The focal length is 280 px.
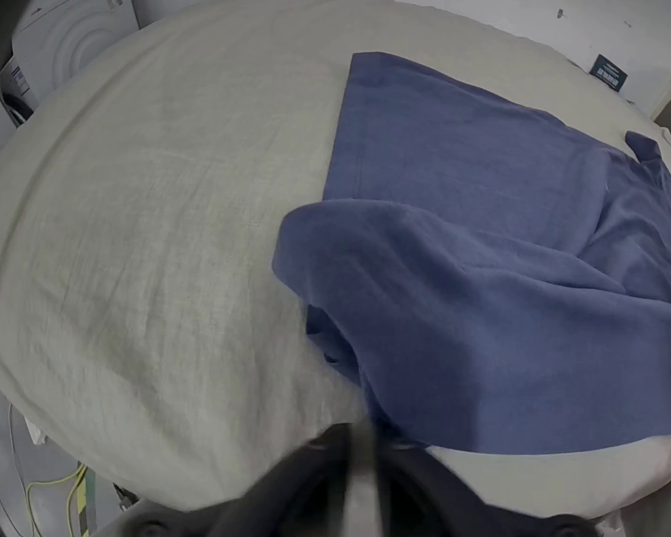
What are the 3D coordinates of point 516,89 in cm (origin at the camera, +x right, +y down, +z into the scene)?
(22.2, -24.3, 26.0)

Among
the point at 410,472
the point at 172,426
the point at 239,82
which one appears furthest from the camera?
the point at 239,82

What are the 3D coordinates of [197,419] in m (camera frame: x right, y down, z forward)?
(-0.064, 0.065, 0.102)

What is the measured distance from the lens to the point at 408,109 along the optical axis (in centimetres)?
20.7

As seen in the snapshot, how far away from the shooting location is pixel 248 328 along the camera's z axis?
122mm

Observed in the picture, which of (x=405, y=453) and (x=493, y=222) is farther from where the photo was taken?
(x=493, y=222)

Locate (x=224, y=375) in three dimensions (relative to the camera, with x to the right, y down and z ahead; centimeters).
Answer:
(-5.1, 4.6, 11.2)

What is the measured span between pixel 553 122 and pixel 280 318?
352 millimetres

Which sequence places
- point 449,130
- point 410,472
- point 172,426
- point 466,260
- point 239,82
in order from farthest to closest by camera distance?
point 239,82 → point 449,130 → point 466,260 → point 172,426 → point 410,472

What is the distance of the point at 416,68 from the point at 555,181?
0.176 metres

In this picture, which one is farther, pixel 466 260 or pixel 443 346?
pixel 466 260

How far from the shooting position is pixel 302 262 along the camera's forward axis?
128 mm

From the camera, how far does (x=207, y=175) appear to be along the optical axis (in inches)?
6.51

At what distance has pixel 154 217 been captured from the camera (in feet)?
0.496

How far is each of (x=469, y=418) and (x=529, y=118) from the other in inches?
11.78

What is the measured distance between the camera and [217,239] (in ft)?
0.469

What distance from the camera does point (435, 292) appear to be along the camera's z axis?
0.420ft

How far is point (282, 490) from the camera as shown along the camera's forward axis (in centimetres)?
5.7

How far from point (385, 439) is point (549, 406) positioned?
0.345ft

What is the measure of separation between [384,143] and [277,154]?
7.5 cm

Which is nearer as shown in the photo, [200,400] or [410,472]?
[410,472]

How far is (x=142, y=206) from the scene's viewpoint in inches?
6.13

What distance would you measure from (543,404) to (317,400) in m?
0.123
